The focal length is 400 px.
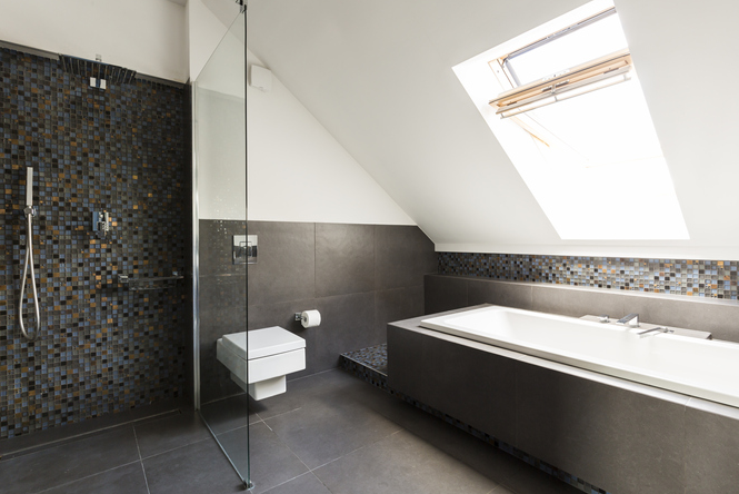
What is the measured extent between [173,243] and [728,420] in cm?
307

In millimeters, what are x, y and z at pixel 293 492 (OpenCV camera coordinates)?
(-344, 1119, 1852)

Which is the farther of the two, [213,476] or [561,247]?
[561,247]

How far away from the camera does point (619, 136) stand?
2501 millimetres

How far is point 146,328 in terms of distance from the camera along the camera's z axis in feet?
9.07

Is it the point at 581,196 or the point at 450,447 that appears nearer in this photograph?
the point at 450,447

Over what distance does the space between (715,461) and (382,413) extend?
5.64 feet

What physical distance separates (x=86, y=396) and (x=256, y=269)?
1295 mm

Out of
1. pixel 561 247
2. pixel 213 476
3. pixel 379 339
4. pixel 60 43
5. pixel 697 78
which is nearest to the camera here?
pixel 697 78

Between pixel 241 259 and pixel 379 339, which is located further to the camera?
pixel 379 339

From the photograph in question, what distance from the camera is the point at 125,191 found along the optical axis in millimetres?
2676

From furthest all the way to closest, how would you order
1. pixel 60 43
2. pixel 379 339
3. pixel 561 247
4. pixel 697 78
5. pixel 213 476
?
pixel 379 339 → pixel 561 247 → pixel 60 43 → pixel 213 476 → pixel 697 78

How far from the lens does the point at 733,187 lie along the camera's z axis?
6.52 ft

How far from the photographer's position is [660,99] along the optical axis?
1.80 meters

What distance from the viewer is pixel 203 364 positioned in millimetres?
2510

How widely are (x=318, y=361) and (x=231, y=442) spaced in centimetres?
130

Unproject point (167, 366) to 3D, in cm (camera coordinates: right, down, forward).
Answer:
(-141, 83, 284)

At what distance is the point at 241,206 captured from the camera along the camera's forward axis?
1.99 meters

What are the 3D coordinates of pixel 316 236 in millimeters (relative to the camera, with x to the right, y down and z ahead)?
(-445, -88, 3365)

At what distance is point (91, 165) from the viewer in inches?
101

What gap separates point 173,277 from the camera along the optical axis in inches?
108

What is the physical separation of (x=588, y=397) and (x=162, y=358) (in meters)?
2.63

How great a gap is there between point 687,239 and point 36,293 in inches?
152
